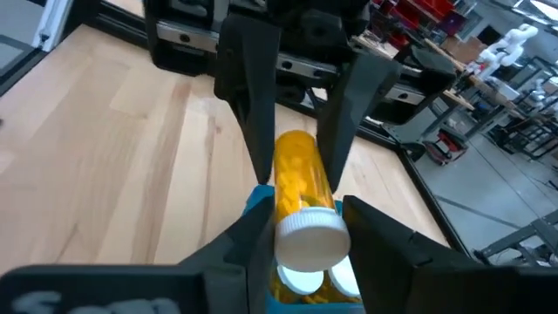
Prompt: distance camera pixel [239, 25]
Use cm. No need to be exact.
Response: Around 14 cm.

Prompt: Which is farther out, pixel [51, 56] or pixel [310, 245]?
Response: Pixel [51, 56].

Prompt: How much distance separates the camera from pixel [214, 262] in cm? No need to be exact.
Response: Around 6 cm.

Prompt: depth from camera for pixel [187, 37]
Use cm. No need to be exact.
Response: Around 16 cm.

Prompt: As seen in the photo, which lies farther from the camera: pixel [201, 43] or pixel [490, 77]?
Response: Pixel [490, 77].

